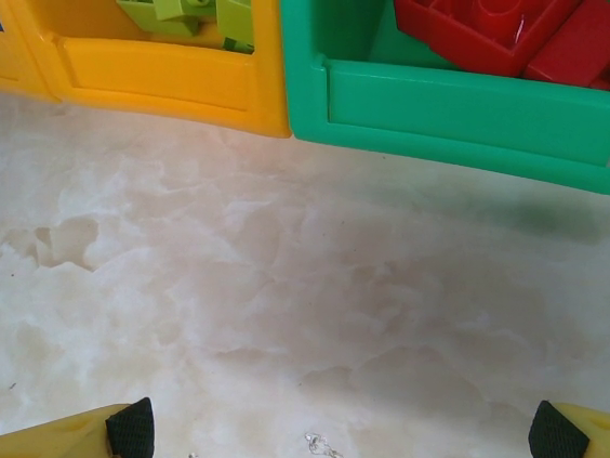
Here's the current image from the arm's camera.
how far is the green container seen at 367,87 in front of gripper along the direction its pointing
Report lengths in centimeters. Number only.
Answer: 7.9
Please give the horizontal and the vertical move that line up the jaws with the green container seen at 367,87. Report lengths in centimeters.
Answer: right 0.9 / up 6.4
wrist camera: gripper needs up or down to point at the orange bin seen at 97,60?
Answer: up
For the orange bin seen at 97,60, what's the left/right correction for the gripper, in centimeters?
Answer: left 9.7
How much more must the gripper move forward for its fingers to be level with the orange bin seen at 97,60, in centimeters? Number only.
Answer: 12.0
